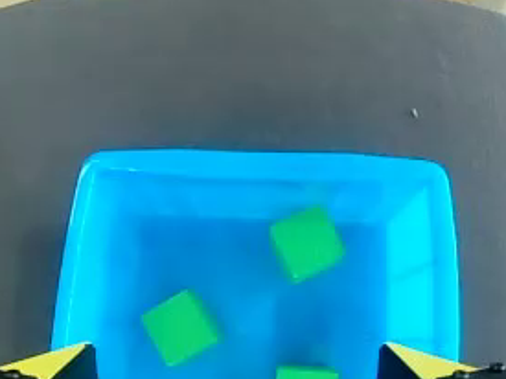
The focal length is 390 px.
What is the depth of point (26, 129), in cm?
26.6
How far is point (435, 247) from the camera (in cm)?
15.7
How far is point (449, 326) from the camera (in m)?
0.143
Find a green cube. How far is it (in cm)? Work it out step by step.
Location: (179, 326)
Edge pixels: (165, 302), (196, 354)
Size in pixels = √((196 - 165)² + (354 - 302)²) = 61 px
Real size ≈ 3.1 cm
Distance from the camera = focal length · real size / size in pixels = 390 · 3.1 / 61 = 19.8 cm
